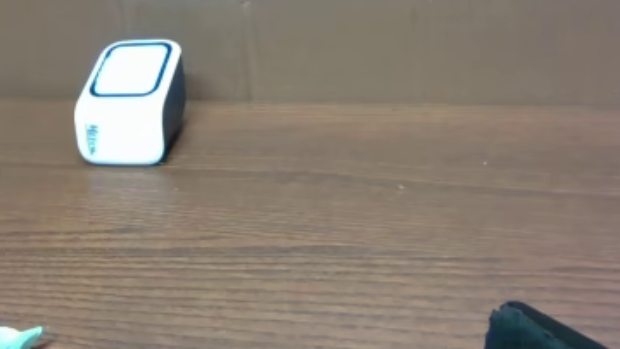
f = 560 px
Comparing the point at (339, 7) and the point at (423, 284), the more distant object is the point at (339, 7).
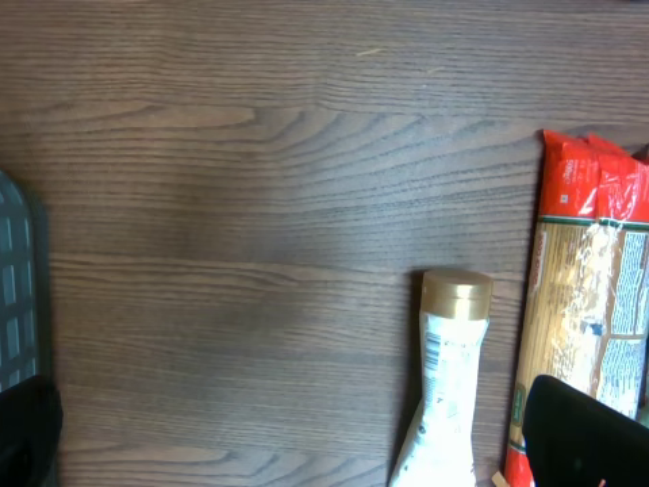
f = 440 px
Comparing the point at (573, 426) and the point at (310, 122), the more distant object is the point at (310, 122).
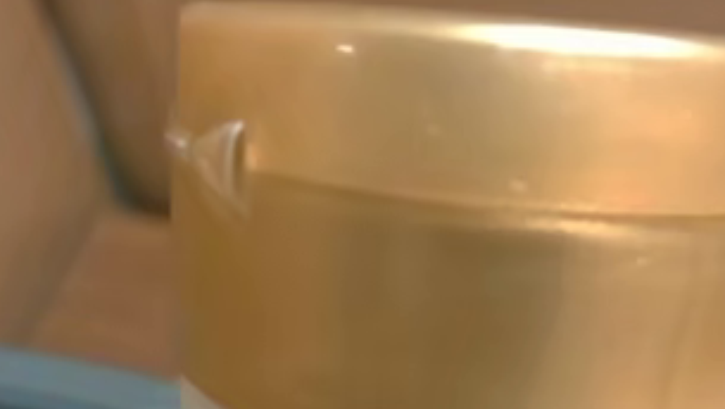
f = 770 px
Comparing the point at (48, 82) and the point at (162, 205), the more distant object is the point at (162, 205).
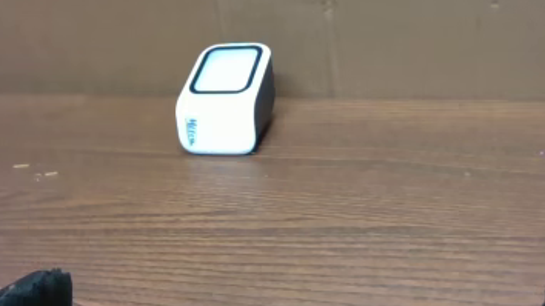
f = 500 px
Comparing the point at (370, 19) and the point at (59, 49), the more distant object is the point at (59, 49).
